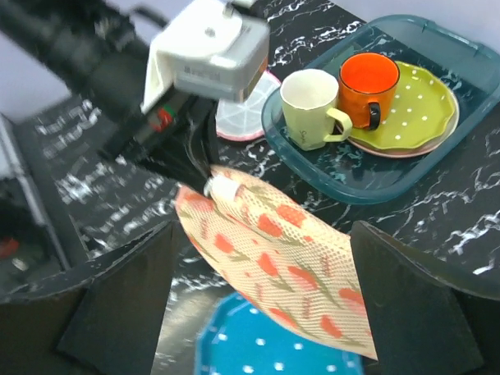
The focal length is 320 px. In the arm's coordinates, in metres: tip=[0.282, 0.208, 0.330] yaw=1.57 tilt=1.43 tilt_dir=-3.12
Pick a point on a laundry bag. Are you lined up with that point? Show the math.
Laundry bag: at (283, 259)
Where the gripper would land if lowered straight down: (286, 298)
Offset right in the image: about 0.001 m
Offset up in the image: about 0.023 m
Image right, in the arm's axes = (cos(yaw), sin(yaw)) = (cos(1.57), sin(1.57)) = (0.001, 1.000)
Image up, in the arm's axes = (-sin(yaw), cos(yaw)) = (-1.000, 0.001)
Move = offset right * image right + offset up * image up = 0.001 * (0.001, 1.000) + 0.023 * (-1.000, 0.001) = (-0.023, 0.001) m
Target = tip + move = (0.282, 0.208) + (-0.023, 0.001) = (0.259, 0.209) m
Distance to move = sqrt((-0.023)^2 + 0.001^2) = 0.023 m
Lined up (within 0.02 m)? 0.023 >= 0.02, so no
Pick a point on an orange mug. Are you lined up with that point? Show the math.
Orange mug: at (368, 79)
Where the gripper would land if lowered straight down: (286, 298)
Offset right in the image: about 0.131 m
Offset up in the image: about 0.325 m
Image right, in the arm's axes = (cos(yaw), sin(yaw)) = (cos(1.57), sin(1.57)) = (0.001, 1.000)
Image up, in the arm's axes = (-sin(yaw), cos(yaw)) = (-1.000, 0.001)
Move = offset right * image right + offset up * image up = 0.131 * (0.001, 1.000) + 0.325 * (-1.000, 0.001) = (-0.325, 0.131) m
Target = tip + move = (0.282, 0.208) + (-0.325, 0.131) = (-0.043, 0.339) m
Distance to move = sqrt((-0.325)^2 + 0.131^2) = 0.350 m
Lined up (within 0.02 m)? 0.350 >= 0.02, so no
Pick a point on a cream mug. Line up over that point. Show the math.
Cream mug: at (308, 103)
Where the gripper would land if lowered straight down: (286, 298)
Offset right in the image: about 0.037 m
Offset up in the image: about 0.271 m
Image right, in the arm's axes = (cos(yaw), sin(yaw)) = (cos(1.57), sin(1.57)) = (0.001, 1.000)
Image up, in the arm's axes = (-sin(yaw), cos(yaw)) = (-1.000, 0.001)
Move = offset right * image right + offset up * image up = 0.037 * (0.001, 1.000) + 0.271 * (-1.000, 0.001) = (-0.271, 0.037) m
Target = tip + move = (0.282, 0.208) + (-0.271, 0.037) = (0.011, 0.245) m
Distance to move = sqrt((-0.271)^2 + 0.037^2) = 0.274 m
Already lined up (within 0.02 m)? 0.274 >= 0.02, so no
